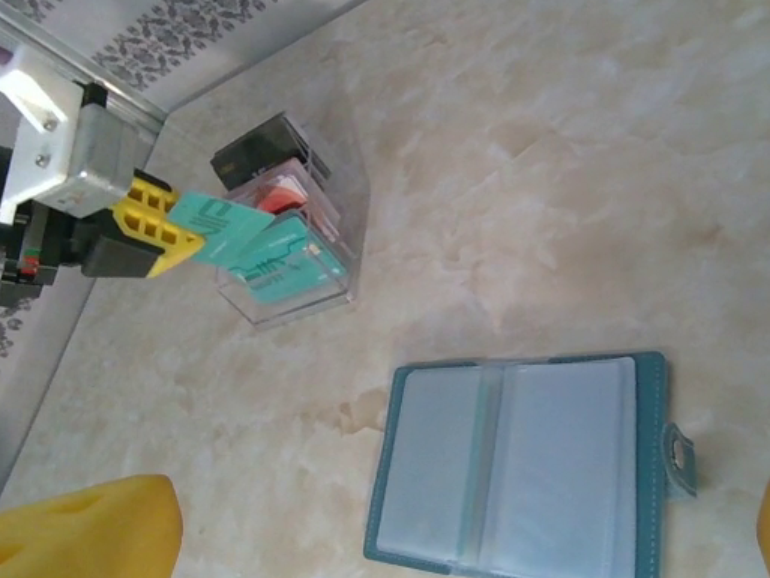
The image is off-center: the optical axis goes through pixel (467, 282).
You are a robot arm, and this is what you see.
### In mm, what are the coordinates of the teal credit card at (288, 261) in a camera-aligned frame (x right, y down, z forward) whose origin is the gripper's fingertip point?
[-127, -50, 324]

